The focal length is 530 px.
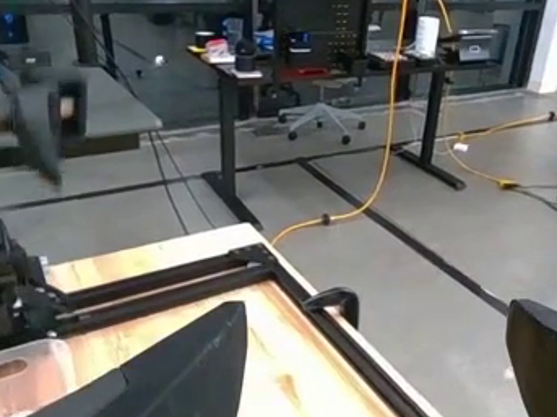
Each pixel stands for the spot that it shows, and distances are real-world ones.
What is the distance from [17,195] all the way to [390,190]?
2170mm

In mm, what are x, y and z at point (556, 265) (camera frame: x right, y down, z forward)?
(1403, 285, 2506)

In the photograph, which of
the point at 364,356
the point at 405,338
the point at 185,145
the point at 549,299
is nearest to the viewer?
the point at 364,356

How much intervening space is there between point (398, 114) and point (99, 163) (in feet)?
8.108

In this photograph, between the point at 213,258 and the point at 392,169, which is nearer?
the point at 213,258

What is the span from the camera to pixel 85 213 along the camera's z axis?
2912mm

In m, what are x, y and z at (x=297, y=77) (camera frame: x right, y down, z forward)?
(0.101, -0.624, 2.531)

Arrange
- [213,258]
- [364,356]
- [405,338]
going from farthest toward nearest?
[405,338], [213,258], [364,356]

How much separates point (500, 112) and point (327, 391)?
4.879 meters

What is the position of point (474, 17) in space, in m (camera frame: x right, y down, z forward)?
(1.895, -1.845, 4.940)

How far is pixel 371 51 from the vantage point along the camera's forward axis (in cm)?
282.7

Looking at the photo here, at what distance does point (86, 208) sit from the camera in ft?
9.748

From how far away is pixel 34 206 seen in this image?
2982 mm

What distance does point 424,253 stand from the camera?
260.7 cm

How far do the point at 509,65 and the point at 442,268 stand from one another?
3.723m

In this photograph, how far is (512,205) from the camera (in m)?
3.143

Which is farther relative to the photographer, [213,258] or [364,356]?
[213,258]

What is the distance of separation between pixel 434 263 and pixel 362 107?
7.916ft

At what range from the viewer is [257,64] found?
8.605 feet

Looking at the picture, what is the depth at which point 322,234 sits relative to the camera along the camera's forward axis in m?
2.770

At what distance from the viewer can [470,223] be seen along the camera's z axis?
291.1 cm

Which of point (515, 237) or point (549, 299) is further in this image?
point (515, 237)

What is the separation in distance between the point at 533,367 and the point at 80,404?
7.4 cm
